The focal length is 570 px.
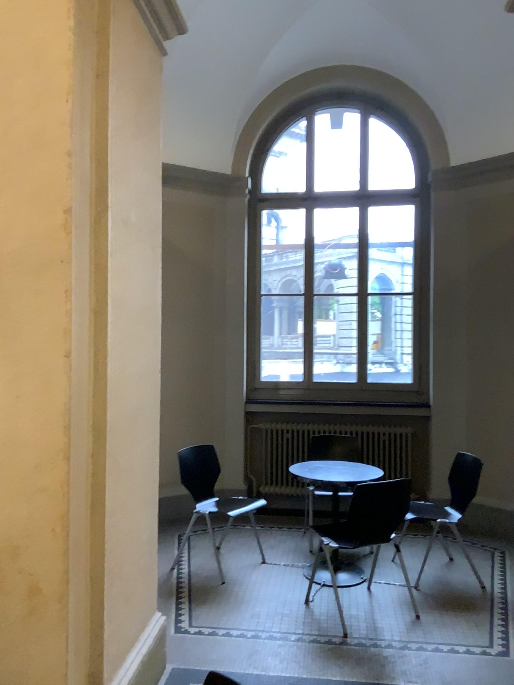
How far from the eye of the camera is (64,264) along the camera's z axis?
1918 mm

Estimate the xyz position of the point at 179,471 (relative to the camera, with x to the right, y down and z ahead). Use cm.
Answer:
(-60, 100, 435)

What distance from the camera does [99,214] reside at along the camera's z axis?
212 centimetres

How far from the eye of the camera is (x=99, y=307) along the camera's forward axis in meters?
2.11

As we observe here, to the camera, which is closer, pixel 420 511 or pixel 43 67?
pixel 43 67

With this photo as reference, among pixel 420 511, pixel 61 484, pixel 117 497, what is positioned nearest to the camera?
pixel 61 484

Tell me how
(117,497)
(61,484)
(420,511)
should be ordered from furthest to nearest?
1. (420,511)
2. (117,497)
3. (61,484)

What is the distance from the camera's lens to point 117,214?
88.1 inches

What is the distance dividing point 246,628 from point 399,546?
5.54 ft

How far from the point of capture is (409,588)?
3.67m

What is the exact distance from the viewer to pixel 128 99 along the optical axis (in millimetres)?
2344

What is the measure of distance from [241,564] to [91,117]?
3.16 m

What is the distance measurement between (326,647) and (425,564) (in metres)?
1.36

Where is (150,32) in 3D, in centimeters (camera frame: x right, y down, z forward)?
(-49, -140, 258)

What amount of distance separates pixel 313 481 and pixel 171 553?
46.2 inches

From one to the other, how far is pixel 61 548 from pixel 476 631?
2.42 metres

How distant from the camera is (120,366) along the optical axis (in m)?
2.28

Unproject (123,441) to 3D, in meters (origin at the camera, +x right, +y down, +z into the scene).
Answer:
(-0.55, 0.41, 2.32)

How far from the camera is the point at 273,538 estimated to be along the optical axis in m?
4.61

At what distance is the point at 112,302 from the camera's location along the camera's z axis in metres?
2.19

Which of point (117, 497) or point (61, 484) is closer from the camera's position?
point (61, 484)

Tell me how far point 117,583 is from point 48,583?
43cm
